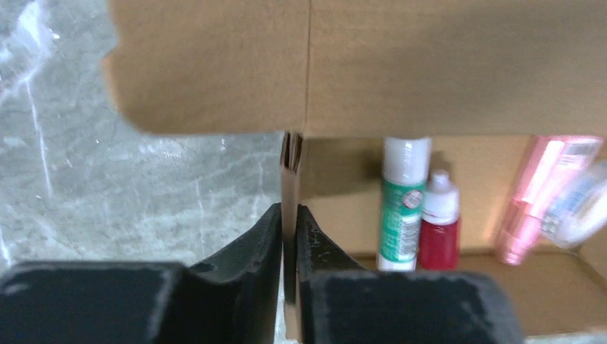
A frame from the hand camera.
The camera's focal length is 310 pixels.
**Question:** lateral offset of the tape roll at 574,218 from the gripper fingers? In centimetres, please. Digits only. Positive means left.
**Answer:** -14

**Question:** Looking at this frame, should the TCP go left to align with the pink translucent tube at 561,155?
**Answer:** no

**Question:** How far is the brown corrugated paper box at 477,73 laterally from where the fingertips are? In centimetres, please. Digits only. Positive means left.
**Answer:** -5

